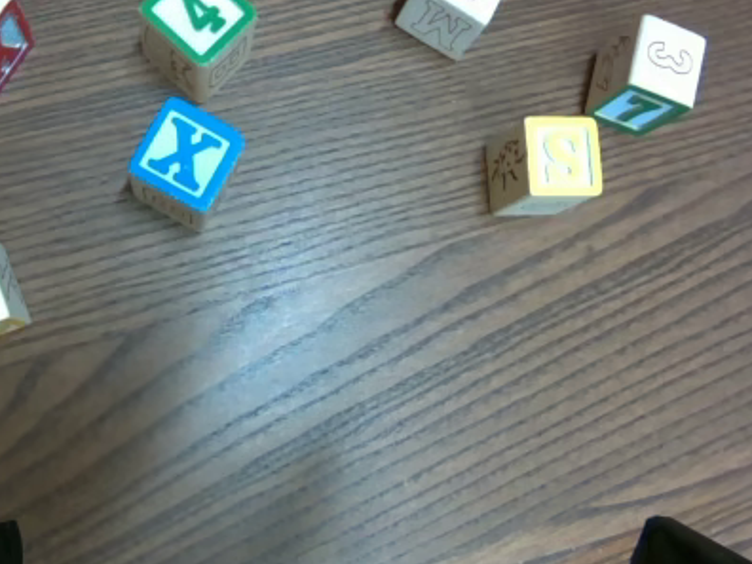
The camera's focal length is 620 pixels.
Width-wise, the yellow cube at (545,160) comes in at 4 cm.
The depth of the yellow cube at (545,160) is 23 cm.
